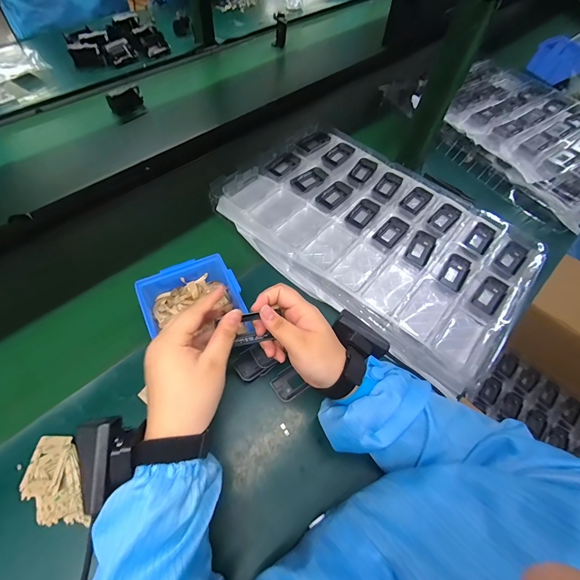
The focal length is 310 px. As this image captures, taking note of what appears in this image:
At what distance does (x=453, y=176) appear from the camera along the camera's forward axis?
0.671 meters

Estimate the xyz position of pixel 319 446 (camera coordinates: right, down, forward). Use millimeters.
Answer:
(37, 198, 398)

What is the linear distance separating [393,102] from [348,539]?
2.818ft

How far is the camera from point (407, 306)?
1.526ft

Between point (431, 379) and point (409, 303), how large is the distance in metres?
0.113

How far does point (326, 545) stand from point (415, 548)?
7.3 cm

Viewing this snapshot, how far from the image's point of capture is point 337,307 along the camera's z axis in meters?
0.480

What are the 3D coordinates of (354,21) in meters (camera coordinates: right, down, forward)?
(0.255, -1.067, 1.245)

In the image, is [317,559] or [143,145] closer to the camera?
[317,559]

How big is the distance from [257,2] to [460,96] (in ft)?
2.717

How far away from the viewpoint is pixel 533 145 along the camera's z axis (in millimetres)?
623

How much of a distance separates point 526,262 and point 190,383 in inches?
20.82

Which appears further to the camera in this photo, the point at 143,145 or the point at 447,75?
the point at 143,145

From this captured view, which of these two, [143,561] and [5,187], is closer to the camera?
[143,561]

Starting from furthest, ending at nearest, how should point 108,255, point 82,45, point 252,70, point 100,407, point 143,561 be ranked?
1. point 252,70
2. point 82,45
3. point 108,255
4. point 100,407
5. point 143,561

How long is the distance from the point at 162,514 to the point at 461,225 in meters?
0.572

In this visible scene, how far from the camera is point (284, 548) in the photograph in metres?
0.342

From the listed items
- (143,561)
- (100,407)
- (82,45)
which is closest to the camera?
(143,561)

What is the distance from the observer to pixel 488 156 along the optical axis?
25.61 inches

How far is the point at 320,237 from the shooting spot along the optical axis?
1.688ft

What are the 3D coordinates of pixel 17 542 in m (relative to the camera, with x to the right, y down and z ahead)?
(-0.278, 0.258, 0.320)

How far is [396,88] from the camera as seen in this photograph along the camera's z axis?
0.752 meters

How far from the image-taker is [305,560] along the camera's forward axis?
0.851 ft
